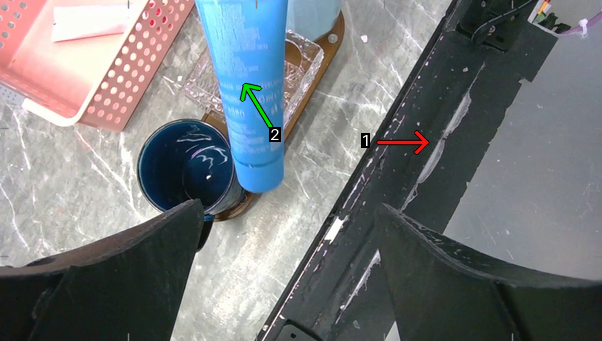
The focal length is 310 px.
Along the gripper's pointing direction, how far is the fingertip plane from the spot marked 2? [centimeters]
3.3
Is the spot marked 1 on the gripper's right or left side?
right
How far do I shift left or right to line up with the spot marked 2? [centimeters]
left: 1.8
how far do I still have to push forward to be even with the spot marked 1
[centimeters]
18.5
